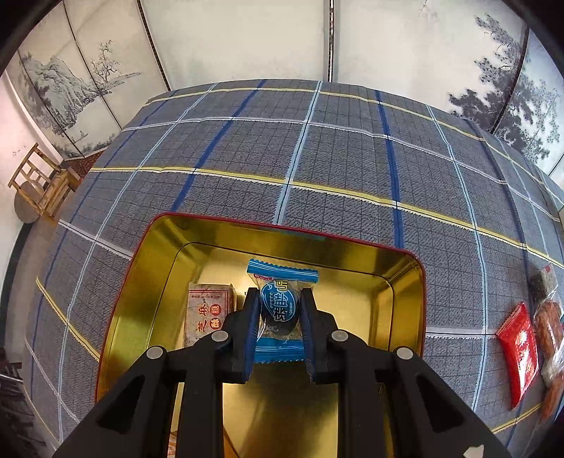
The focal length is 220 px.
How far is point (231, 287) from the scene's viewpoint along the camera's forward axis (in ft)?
0.44

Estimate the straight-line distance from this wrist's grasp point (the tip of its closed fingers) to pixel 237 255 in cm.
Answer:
5.4

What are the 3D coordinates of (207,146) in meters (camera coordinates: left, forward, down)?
(0.089, 0.238, -0.114)

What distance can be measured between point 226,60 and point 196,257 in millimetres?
556

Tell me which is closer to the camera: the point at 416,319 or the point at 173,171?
the point at 416,319

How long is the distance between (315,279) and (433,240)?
127mm

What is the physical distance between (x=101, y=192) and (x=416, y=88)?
68.3cm

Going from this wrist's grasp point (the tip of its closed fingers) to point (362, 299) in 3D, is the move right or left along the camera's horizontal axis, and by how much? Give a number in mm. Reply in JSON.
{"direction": "right", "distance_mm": 59}

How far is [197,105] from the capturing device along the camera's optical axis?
0.31 metres

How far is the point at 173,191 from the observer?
0.21 metres

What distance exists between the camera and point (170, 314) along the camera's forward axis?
0.15 m

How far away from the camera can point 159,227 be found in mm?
132

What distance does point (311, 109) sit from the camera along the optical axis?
26.3 cm

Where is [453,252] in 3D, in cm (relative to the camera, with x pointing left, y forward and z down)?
(-16.1, 15.4, 1.2)

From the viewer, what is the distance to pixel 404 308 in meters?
0.12

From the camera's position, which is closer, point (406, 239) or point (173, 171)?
point (406, 239)

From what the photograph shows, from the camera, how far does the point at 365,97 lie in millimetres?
283

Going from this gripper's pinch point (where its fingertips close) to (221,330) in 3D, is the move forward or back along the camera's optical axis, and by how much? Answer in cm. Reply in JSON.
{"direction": "back", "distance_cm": 5.5}

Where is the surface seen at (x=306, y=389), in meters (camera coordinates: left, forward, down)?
(-0.018, 0.120, 0.101)

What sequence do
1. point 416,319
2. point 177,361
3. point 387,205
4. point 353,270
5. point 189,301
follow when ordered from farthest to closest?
point 387,205, point 353,270, point 189,301, point 416,319, point 177,361

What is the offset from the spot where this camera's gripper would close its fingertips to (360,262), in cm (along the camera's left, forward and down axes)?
(-5.2, 0.4, -2.0)

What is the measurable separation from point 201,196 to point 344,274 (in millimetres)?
149

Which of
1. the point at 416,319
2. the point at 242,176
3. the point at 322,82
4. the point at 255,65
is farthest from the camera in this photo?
the point at 255,65

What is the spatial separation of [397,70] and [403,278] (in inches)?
20.48

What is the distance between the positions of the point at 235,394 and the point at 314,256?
0.368ft

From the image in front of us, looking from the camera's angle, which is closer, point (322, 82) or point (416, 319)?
point (416, 319)

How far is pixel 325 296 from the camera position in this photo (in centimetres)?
14.9
